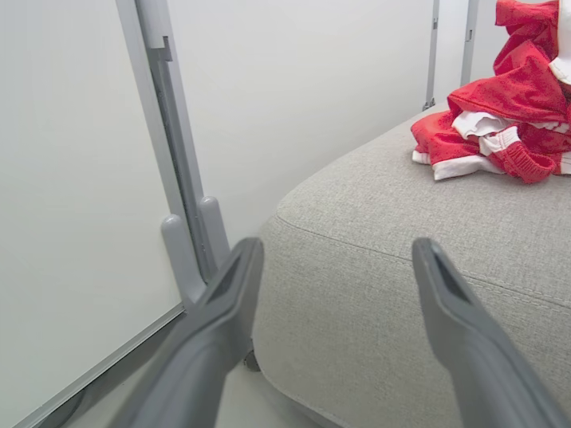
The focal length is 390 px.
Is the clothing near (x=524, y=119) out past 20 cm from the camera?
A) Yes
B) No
A)
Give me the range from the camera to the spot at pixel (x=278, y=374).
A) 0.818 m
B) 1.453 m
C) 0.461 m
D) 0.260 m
C)
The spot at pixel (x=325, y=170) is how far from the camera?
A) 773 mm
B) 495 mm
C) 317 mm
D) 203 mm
B)
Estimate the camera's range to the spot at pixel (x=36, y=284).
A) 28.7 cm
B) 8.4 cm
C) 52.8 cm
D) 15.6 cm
C)
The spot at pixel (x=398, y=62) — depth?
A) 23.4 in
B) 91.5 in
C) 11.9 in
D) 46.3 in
D)
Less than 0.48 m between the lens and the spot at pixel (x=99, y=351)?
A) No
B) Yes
A)
